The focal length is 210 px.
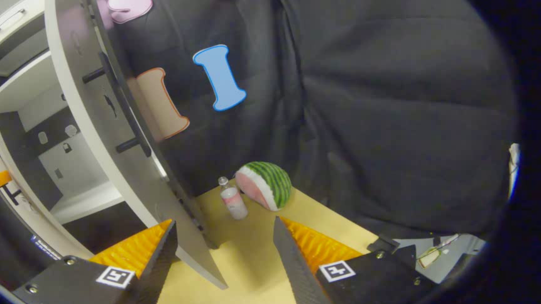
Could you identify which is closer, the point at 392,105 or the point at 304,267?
the point at 304,267

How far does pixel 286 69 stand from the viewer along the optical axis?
3.107ft

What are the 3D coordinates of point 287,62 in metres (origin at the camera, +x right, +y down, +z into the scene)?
(0.107, -0.501, 0.927)

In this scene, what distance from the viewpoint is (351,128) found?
92.4 centimetres

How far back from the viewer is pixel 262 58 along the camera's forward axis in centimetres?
84.6

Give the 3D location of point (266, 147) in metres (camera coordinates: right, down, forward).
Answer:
(-0.020, -0.025, 1.115)

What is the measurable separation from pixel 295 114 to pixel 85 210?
41.41 inches

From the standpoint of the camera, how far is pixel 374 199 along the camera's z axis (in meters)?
1.007

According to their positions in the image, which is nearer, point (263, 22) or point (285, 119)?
point (263, 22)

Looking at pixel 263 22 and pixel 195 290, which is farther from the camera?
pixel 263 22

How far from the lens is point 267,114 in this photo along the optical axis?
3.299ft

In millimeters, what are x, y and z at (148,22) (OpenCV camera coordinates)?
(-426, -565, 510)

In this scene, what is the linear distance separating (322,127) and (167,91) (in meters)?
0.798

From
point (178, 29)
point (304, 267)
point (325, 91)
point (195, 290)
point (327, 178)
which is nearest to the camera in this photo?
point (304, 267)

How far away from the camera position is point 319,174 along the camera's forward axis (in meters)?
1.319

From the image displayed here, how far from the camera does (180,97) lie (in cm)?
75.8

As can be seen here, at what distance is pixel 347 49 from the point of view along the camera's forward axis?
0.699m

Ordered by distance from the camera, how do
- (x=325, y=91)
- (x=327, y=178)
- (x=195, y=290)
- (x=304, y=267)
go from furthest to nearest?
1. (x=327, y=178)
2. (x=325, y=91)
3. (x=195, y=290)
4. (x=304, y=267)

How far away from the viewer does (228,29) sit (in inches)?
27.86

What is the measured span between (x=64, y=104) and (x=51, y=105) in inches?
2.33

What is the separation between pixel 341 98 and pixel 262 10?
582 mm

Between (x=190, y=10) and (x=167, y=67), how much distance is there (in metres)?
0.300

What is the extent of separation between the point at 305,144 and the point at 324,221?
0.752 meters
